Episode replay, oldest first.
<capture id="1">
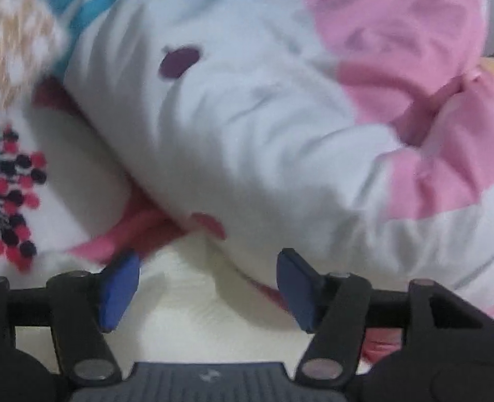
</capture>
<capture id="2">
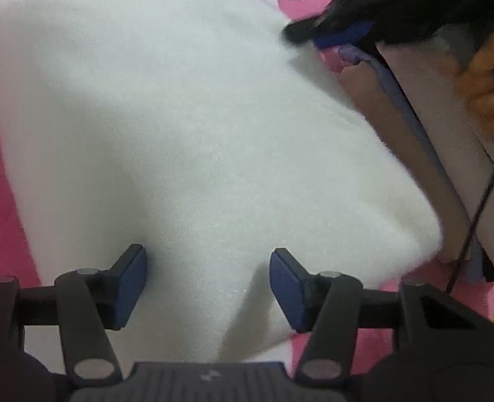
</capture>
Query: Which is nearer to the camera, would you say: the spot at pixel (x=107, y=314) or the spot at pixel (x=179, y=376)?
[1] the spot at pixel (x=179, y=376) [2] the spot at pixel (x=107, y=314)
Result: 1
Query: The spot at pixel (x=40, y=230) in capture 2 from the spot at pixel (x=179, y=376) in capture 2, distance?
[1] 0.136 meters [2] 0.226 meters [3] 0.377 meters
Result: 1
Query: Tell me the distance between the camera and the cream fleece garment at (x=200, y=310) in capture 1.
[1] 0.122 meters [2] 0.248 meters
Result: 2
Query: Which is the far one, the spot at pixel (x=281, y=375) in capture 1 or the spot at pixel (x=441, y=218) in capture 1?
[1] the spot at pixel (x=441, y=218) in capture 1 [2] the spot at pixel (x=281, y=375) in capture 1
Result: 1
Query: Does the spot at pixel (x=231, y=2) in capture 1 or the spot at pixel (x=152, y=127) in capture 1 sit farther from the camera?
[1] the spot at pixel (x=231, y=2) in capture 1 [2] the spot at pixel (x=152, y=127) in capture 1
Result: 1
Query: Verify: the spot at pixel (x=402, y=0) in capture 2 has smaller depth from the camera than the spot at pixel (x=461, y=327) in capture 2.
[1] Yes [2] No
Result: 2
